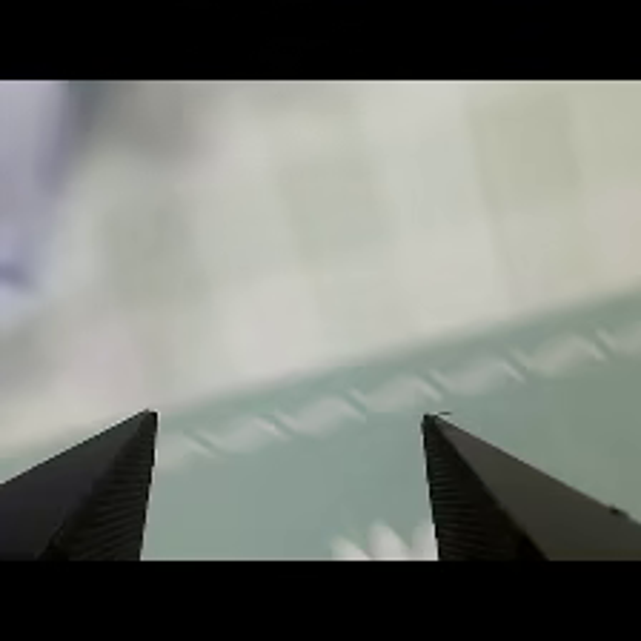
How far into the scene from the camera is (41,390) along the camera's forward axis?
30.1cm

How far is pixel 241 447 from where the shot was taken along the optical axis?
303mm

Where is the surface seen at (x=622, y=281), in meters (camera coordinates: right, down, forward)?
(0.131, -0.020, 0.279)

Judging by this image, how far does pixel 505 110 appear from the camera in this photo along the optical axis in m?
0.264

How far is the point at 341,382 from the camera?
293mm

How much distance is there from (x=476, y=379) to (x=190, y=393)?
12.2cm

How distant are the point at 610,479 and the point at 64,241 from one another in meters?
0.252

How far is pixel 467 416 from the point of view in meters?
0.294

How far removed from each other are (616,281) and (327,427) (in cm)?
13.3

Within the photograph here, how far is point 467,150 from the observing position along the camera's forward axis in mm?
268

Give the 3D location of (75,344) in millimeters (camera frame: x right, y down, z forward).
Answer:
(-95, 6, 295)

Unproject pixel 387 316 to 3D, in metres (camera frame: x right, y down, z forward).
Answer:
(0.037, -0.006, 0.286)

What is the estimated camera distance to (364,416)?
0.972ft

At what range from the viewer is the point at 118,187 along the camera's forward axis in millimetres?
276

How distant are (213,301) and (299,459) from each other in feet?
0.259

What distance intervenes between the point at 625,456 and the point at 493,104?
0.157 metres

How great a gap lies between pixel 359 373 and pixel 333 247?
0.055 meters

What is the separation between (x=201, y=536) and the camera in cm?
31.3
